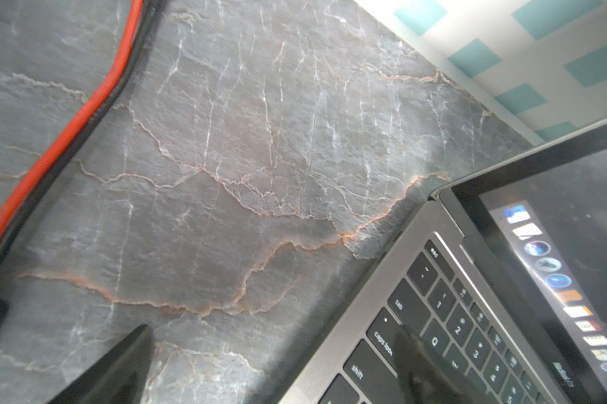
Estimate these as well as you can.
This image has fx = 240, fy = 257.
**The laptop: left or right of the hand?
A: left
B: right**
B

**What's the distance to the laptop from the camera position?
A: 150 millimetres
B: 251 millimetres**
A

